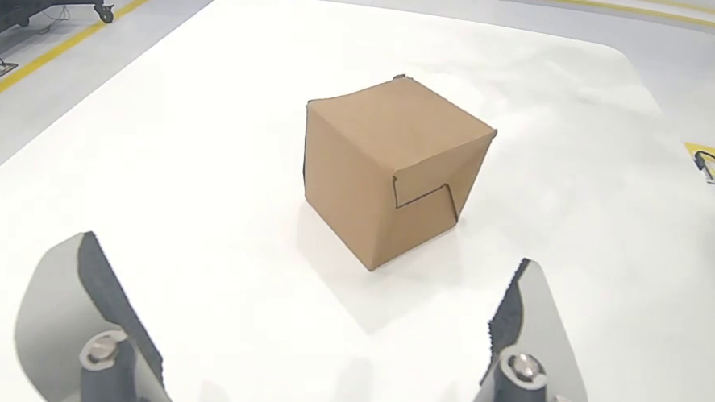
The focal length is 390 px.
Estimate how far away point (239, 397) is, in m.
0.195
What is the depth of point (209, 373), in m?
0.201
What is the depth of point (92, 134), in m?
0.344
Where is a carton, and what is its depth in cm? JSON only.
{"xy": [392, 172], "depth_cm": 20.0}
